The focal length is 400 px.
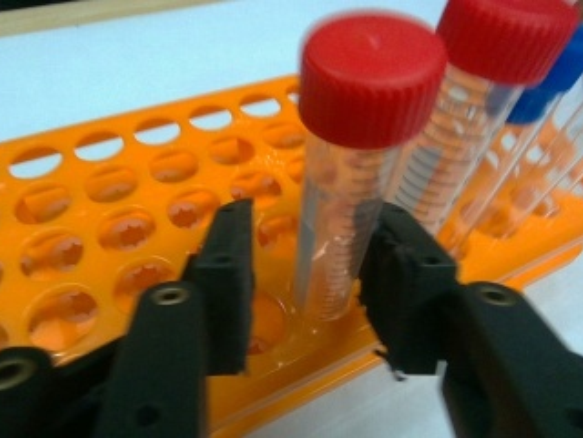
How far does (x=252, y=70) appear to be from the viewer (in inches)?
10.91

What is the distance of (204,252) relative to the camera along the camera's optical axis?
77 mm

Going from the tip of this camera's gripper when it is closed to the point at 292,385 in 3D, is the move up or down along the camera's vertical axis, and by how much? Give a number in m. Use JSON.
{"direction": "down", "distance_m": 0.036}

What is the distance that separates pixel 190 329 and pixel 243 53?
26.9cm

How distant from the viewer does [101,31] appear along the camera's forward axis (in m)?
0.30

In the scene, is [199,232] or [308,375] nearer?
[308,375]

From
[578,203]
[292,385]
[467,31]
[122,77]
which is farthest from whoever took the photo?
[122,77]

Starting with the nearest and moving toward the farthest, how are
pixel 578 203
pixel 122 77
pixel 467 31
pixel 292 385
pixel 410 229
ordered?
pixel 467 31
pixel 410 229
pixel 292 385
pixel 578 203
pixel 122 77

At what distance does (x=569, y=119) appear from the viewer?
0.10 meters

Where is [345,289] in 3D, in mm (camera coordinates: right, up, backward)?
(12, -16, -89)

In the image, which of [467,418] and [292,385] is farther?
[292,385]

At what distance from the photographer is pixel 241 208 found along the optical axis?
0.10 m

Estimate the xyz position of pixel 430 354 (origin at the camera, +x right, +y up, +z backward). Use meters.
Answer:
(0.027, -0.026, -0.077)

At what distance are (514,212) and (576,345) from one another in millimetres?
79

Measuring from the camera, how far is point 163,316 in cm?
6.4

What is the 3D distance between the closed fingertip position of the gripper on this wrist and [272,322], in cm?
2.4

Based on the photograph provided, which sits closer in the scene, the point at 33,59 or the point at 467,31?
the point at 467,31

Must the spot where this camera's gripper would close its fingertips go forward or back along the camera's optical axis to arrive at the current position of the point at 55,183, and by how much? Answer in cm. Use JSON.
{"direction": "forward", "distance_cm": 2.0}

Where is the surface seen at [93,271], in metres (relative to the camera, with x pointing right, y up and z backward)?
(-0.059, -0.015, -0.114)

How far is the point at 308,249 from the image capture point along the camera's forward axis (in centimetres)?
7.7

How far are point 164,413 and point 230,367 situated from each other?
33mm

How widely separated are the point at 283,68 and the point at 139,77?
0.10 m

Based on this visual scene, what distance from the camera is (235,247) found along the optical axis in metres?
0.08

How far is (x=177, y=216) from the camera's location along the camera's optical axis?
13.5 centimetres

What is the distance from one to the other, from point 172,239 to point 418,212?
0.247ft

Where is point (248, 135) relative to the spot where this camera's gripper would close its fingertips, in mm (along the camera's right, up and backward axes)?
(-21, 41, -43)

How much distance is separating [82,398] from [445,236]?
107 millimetres
